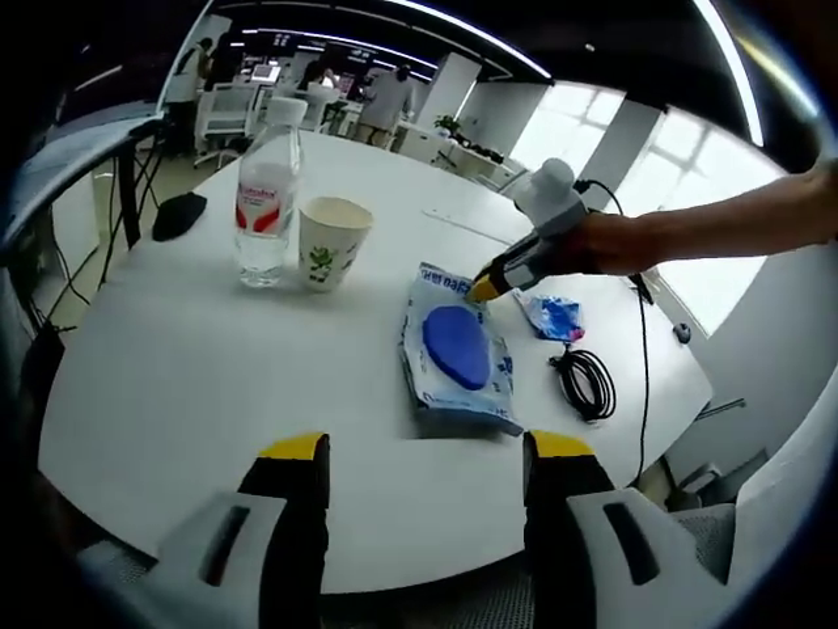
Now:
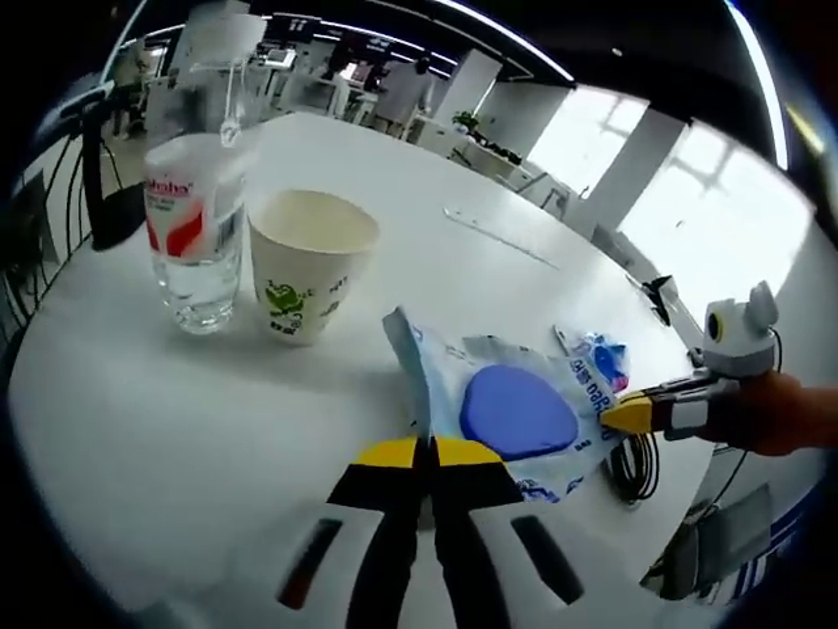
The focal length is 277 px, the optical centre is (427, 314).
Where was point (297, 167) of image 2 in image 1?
[304, 181]
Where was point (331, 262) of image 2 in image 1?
[349, 234]
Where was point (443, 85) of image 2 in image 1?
[424, 89]
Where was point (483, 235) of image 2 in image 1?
[455, 226]
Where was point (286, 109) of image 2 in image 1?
[274, 122]
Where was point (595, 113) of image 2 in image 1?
[573, 108]
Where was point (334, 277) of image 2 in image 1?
[350, 243]
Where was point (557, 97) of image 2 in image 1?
[535, 95]
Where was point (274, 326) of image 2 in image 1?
[311, 278]
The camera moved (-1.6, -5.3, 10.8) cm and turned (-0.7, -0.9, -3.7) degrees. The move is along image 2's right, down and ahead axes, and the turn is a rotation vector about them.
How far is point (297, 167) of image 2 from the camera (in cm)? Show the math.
Same point in image 1: (304, 181)
Lens distortion: too large to triangulate
Estimated depth ≈ 35.1 cm
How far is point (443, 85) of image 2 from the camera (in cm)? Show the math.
Same point in image 1: (424, 89)
Lens distortion: too large to triangulate
Estimated depth ≈ 421.9 cm
